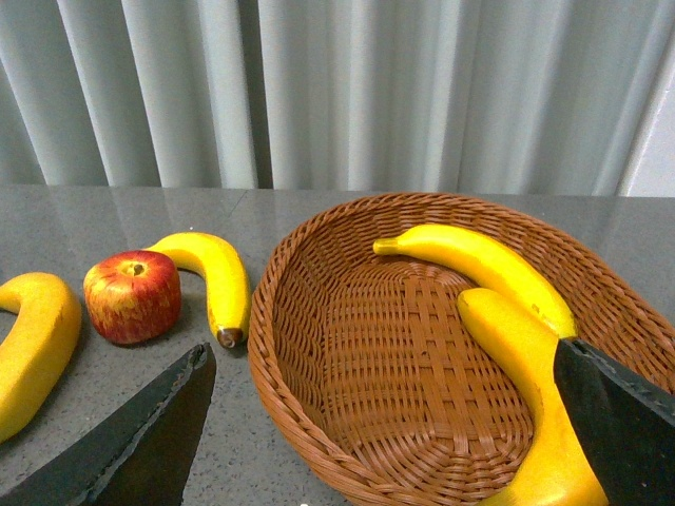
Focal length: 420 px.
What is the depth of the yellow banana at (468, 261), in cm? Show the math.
Actual size ≈ 15.8 cm
Edges: (404, 232), (567, 306)
Apparent size = sqrt((567 - 404)^2 + (306 - 232)^2) = 179 px
Depth = focal length * actual size / apparent size = 420 * 15.8 / 179 = 37.1 cm
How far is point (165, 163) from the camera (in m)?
0.636
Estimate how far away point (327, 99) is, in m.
0.608
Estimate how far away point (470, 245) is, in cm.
38.2
